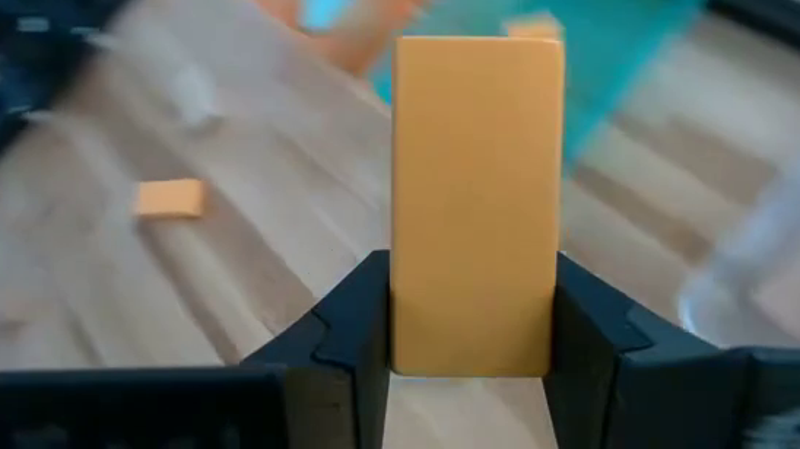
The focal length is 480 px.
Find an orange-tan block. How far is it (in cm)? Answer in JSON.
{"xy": [476, 201], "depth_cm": 8.3}
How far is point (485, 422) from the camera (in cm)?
28.9
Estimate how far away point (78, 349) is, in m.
0.414
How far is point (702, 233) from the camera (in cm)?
27.8
